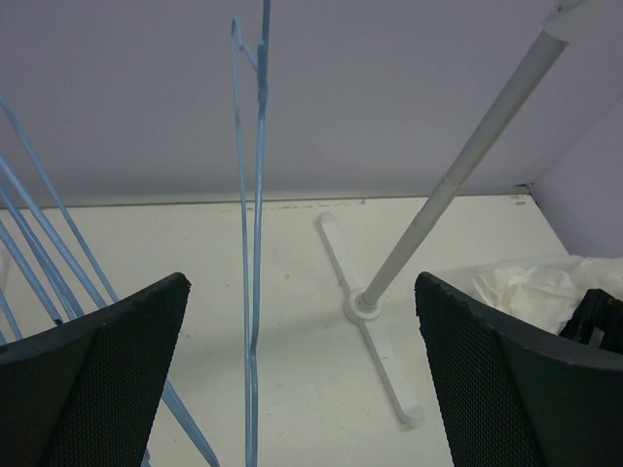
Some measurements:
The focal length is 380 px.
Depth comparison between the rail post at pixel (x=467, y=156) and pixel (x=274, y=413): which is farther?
pixel (x=274, y=413)

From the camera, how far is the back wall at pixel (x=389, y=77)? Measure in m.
0.584 meters

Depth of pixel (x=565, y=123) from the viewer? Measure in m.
0.775 meters

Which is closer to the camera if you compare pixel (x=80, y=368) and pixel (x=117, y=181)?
pixel (x=80, y=368)

